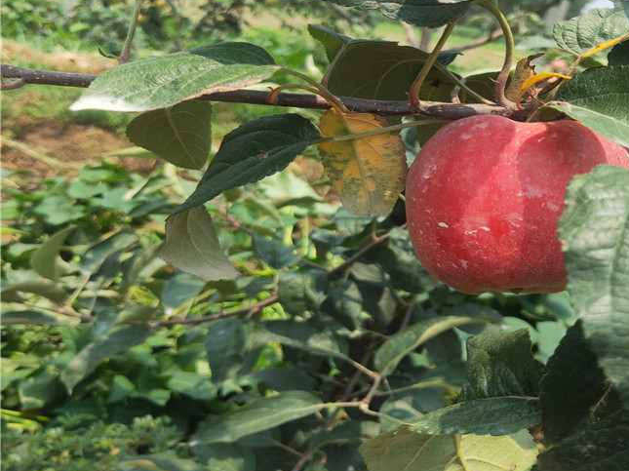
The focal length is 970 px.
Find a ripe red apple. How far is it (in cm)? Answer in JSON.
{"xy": [499, 201], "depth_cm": 35.2}
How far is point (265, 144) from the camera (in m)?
0.396
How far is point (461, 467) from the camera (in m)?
0.416
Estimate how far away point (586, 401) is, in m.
0.334
